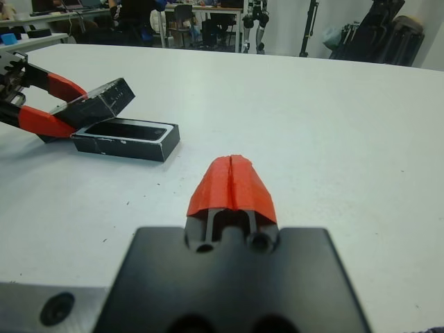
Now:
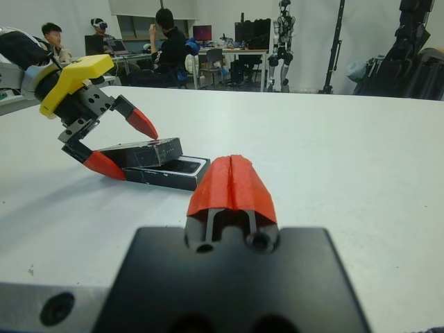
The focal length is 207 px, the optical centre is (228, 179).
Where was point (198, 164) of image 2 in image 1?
[164, 130]
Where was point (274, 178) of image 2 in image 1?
[251, 146]
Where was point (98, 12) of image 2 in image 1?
out of view
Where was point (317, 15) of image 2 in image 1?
out of view
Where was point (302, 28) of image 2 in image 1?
out of view
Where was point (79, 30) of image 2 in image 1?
out of view
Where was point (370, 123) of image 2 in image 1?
[348, 88]
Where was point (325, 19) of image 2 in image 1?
out of view
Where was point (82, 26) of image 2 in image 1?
out of view
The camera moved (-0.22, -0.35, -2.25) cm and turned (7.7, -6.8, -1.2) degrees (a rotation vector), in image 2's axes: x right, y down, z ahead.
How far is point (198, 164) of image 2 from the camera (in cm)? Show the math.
In image 1: (164, 130)
Lens distortion: small
Without the rotation = (164, 130) rotated by (-7.7, 6.8, 1.2) degrees = (192, 159)
Disparity in x = 192 - 198 = -6 px, too small to triangulate
Estimated depth ≈ 24.8 cm
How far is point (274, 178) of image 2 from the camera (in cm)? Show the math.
In image 1: (251, 146)
Lens distortion: small
Without the rotation = (251, 146) rotated by (-7.7, 6.8, 1.2) degrees = (276, 174)
Disparity in y = 174 - 178 = -4 px, too small to triangulate
Estimated depth ≈ 24.8 cm
